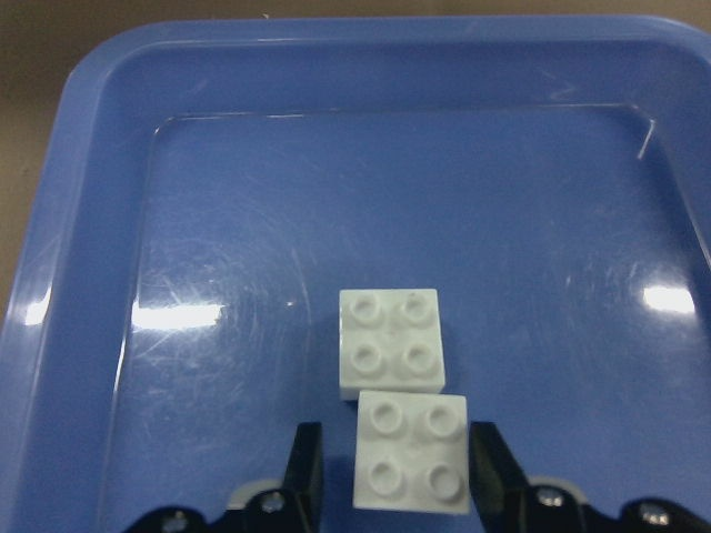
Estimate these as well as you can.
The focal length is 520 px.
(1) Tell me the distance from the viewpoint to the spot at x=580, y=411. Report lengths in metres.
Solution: 0.172 metres
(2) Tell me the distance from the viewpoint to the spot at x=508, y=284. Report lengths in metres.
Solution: 0.192 metres
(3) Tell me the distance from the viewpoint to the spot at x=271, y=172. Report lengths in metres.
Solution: 0.212 metres
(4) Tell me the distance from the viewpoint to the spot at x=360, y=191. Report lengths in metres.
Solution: 0.209 metres
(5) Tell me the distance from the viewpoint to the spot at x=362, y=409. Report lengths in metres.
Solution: 0.151 metres
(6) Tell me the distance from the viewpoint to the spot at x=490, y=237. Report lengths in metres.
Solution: 0.201 metres
